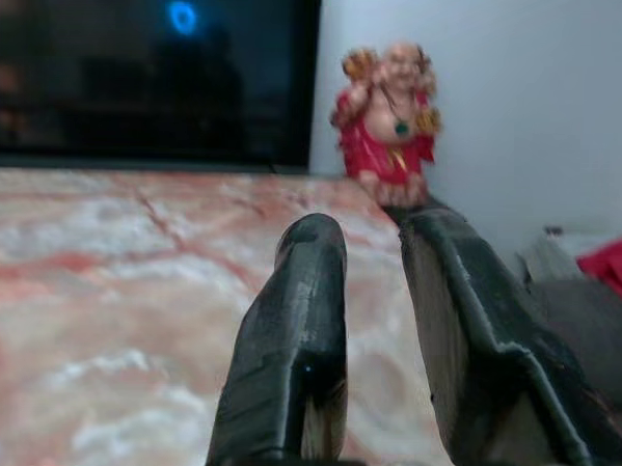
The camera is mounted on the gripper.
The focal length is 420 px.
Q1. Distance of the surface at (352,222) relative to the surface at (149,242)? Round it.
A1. 0.28m

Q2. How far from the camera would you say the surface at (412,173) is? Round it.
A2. 1.23m

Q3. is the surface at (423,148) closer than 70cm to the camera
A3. No

